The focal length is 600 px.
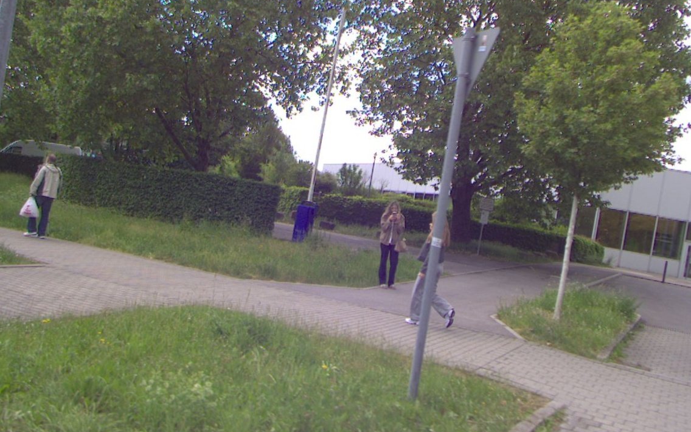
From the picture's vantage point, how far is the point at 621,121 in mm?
9065

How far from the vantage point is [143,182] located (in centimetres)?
1855

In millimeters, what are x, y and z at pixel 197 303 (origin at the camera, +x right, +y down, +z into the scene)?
(-1890, 1074, 7646)

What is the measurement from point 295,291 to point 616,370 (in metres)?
5.16

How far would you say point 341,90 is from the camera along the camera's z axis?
91.2 feet

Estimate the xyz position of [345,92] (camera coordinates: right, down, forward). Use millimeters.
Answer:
(-32, -5513, 27854)

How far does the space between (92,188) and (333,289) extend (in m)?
11.8

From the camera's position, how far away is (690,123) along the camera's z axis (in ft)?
74.1

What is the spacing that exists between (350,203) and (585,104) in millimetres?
20580

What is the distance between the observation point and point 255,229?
17.6m

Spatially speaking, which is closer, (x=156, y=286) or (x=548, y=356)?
(x=548, y=356)

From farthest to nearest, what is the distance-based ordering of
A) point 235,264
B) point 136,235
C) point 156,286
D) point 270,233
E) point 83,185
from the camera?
1. point 83,185
2. point 270,233
3. point 136,235
4. point 235,264
5. point 156,286

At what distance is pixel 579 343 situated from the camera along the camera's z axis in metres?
8.59

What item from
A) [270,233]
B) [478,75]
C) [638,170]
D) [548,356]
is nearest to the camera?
[478,75]

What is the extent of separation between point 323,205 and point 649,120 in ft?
71.6

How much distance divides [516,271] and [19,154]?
103 ft

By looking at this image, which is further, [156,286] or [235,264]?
[235,264]

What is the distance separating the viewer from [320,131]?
1771cm

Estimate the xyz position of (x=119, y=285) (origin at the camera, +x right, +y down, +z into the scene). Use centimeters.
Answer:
(-324, 96, 860)

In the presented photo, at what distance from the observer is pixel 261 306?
318 inches

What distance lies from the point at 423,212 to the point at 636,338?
19790 millimetres

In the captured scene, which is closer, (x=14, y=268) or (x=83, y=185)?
(x=14, y=268)

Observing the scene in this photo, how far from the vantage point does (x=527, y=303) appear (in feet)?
36.6
